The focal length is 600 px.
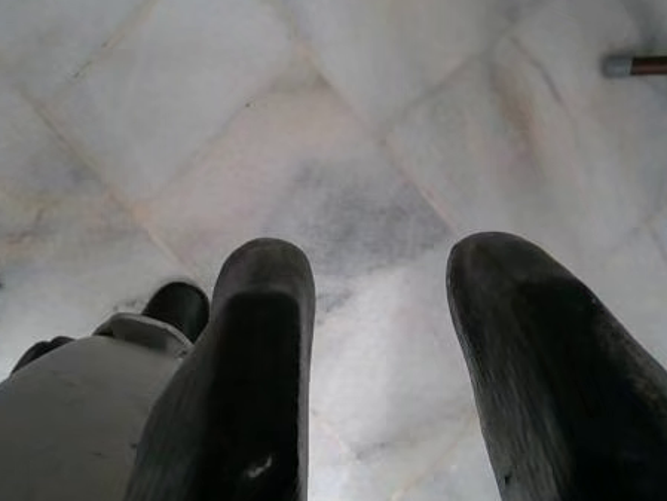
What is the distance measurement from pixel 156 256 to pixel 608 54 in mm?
559

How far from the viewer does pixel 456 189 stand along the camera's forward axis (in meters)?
0.68

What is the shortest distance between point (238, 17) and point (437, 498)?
22.72 inches

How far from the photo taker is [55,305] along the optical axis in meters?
0.60

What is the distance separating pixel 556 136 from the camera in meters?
0.70

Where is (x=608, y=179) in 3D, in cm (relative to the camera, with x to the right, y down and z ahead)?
(31.7, -8.2, 71.5)

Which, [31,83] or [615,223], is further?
[615,223]

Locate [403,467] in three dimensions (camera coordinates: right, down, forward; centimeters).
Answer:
(7.8, 24.6, 68.7)

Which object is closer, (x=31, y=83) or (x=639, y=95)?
(x=31, y=83)

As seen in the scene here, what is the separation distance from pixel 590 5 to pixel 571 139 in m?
0.15

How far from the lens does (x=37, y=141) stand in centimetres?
58.3

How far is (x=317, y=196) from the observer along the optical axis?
642 mm

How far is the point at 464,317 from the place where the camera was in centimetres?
9.3

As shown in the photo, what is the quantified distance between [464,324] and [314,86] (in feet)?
1.87

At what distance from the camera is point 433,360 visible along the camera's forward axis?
0.69m

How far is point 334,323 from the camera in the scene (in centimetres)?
66.1

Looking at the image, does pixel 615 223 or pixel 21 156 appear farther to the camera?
pixel 615 223

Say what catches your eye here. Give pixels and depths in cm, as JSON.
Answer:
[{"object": "marble floor", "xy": [40, 72], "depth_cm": 57.7}]
